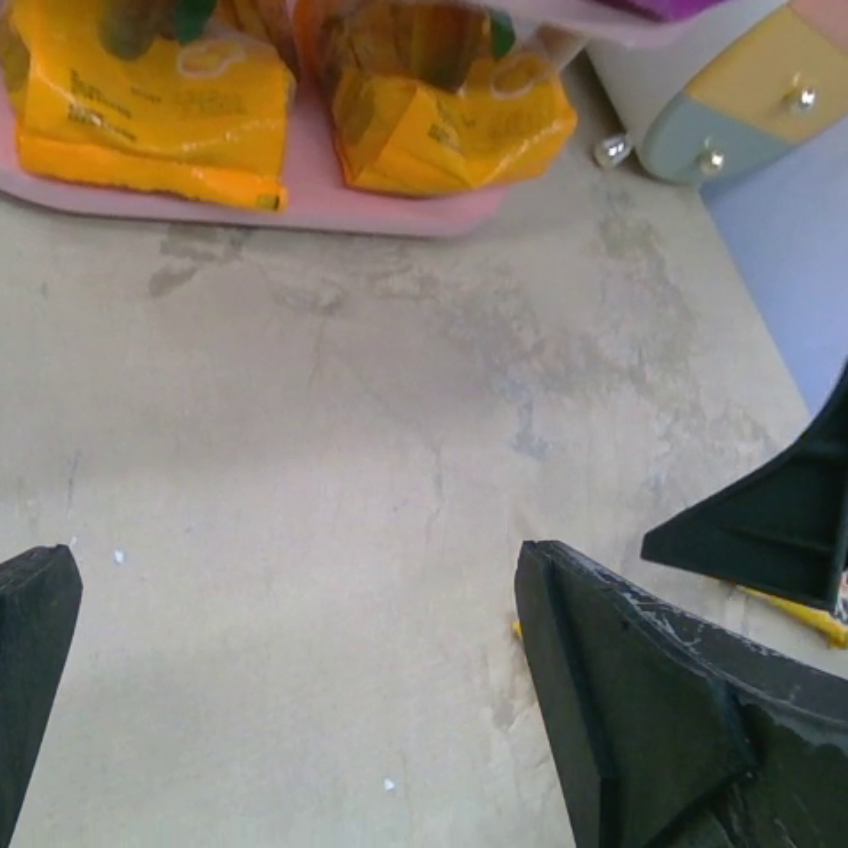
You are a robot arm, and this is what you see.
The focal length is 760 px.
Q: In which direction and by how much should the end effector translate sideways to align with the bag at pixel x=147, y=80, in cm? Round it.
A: left 8
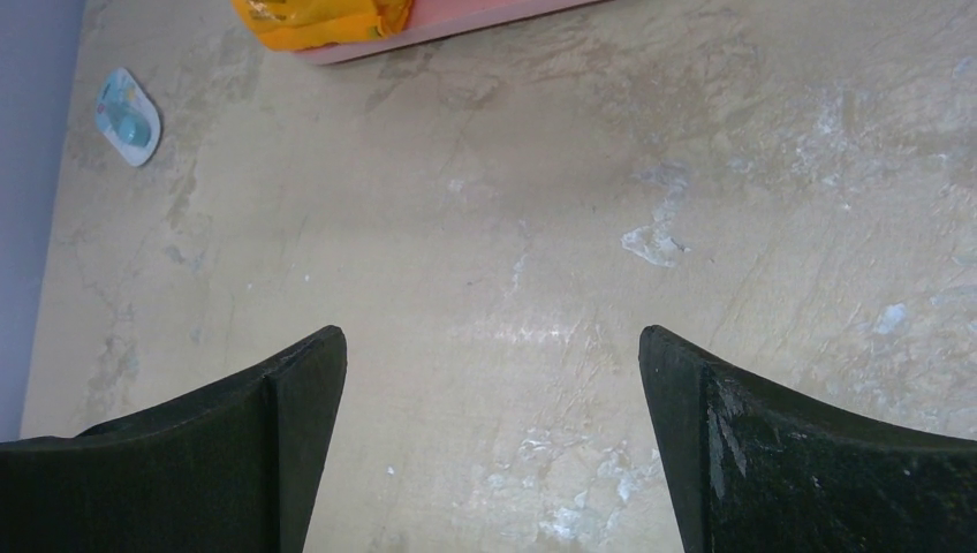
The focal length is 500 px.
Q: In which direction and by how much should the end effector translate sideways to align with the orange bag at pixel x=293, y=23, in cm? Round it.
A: left 14
